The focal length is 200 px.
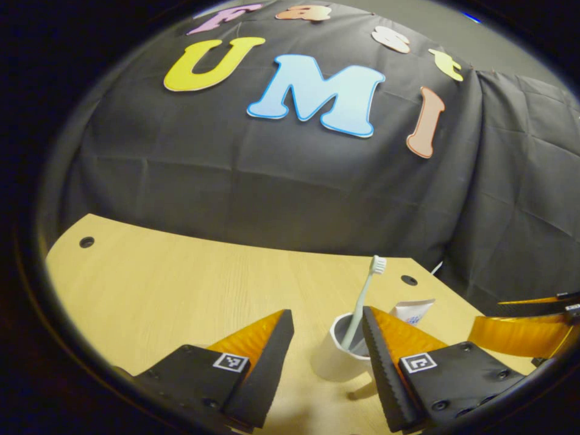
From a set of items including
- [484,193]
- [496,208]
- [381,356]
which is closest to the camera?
[381,356]

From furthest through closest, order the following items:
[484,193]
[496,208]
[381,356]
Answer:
[484,193] → [496,208] → [381,356]

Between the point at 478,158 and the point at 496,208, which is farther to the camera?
the point at 478,158

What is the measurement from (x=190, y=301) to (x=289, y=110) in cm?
64.1

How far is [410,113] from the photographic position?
0.546 m

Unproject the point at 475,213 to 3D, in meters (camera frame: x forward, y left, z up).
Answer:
(0.585, -0.828, 0.029)

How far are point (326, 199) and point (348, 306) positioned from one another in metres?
0.404

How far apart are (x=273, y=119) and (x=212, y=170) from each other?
0.267 metres

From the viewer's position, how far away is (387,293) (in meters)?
0.411

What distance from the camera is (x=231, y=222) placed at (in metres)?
0.640

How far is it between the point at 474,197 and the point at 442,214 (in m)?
0.209

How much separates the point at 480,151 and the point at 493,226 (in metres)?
0.449

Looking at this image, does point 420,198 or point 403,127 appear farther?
point 420,198

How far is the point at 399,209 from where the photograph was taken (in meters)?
0.669

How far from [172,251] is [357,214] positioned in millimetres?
606

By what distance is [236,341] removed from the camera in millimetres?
100

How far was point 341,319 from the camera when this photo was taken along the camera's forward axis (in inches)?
7.25

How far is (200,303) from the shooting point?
29.2 cm

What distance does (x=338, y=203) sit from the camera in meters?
0.649

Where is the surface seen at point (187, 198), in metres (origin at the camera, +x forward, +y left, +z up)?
(0.602, 0.353, 0.072)

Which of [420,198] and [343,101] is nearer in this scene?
[343,101]

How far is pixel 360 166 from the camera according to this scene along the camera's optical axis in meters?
0.613

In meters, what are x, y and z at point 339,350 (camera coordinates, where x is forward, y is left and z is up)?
(0.143, -0.040, -0.146)
